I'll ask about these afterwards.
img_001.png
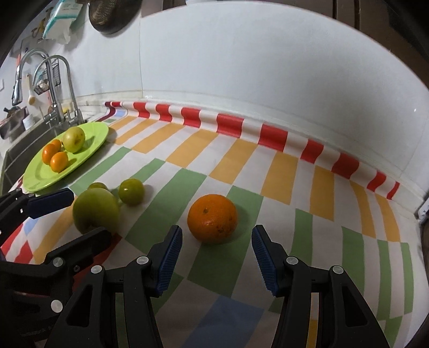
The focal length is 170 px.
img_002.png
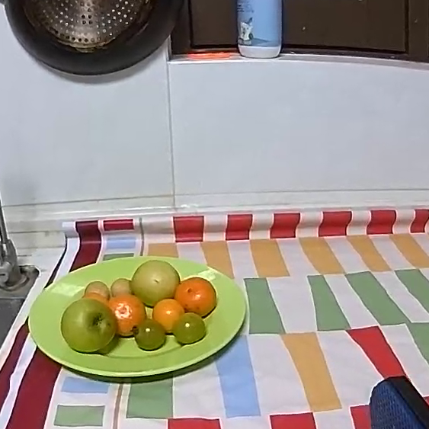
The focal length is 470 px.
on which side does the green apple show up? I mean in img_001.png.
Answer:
Left.
